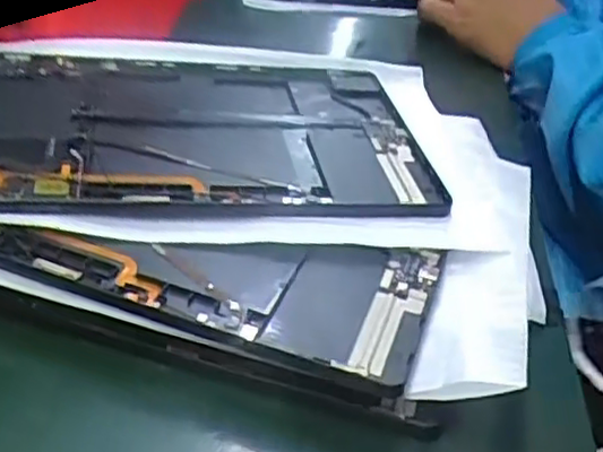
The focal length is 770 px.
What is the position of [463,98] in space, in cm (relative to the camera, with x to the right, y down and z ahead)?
(12.8, -10.1, 61.5)

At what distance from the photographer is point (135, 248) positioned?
320mm

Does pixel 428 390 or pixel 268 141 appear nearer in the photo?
pixel 428 390

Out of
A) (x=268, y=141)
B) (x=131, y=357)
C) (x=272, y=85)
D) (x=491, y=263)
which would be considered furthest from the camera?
(x=272, y=85)

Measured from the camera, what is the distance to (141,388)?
0.298 metres

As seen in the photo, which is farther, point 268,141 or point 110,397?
point 268,141

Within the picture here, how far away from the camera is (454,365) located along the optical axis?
0.280m

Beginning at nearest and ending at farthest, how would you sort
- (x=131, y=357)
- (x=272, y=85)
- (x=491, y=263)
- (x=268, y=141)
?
(x=131, y=357) → (x=491, y=263) → (x=268, y=141) → (x=272, y=85)

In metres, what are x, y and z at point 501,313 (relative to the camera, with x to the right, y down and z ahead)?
(0.080, 0.035, 0.310)

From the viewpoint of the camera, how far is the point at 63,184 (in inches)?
13.24

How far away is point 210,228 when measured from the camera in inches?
13.13

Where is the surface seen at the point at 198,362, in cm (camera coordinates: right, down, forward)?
(-4.0, 5.3, 29.8)

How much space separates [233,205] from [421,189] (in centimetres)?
9.9

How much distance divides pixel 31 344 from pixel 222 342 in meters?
0.090

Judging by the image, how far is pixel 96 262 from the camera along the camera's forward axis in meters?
0.307

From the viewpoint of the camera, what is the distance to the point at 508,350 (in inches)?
11.15

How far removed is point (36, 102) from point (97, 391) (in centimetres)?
17.0

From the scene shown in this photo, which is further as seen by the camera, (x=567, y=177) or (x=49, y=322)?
(x=567, y=177)

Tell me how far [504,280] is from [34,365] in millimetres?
200

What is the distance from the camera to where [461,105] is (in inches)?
24.54

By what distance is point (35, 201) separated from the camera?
0.323 meters

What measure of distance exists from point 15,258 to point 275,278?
0.103 m

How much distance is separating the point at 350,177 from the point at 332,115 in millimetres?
70
